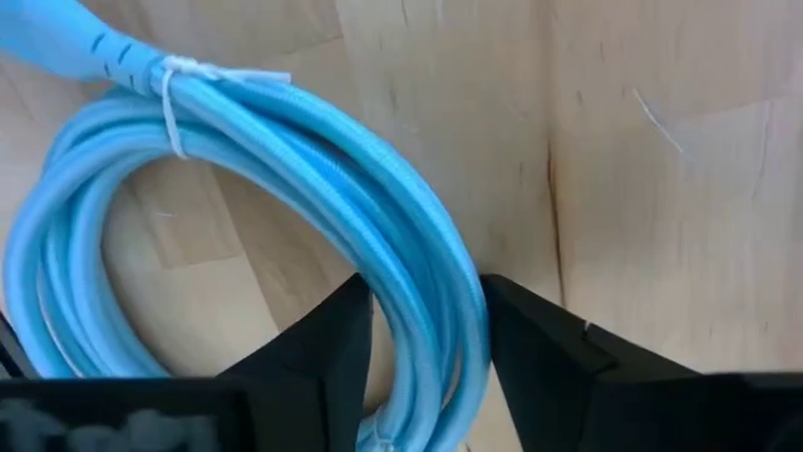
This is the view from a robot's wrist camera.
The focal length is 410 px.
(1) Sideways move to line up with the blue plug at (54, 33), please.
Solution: Roughly 8.1cm left.
